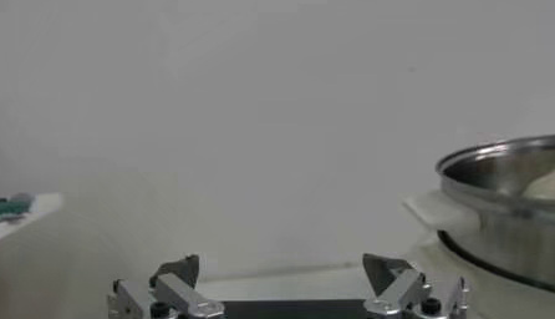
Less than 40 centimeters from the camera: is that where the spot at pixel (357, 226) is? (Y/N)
N
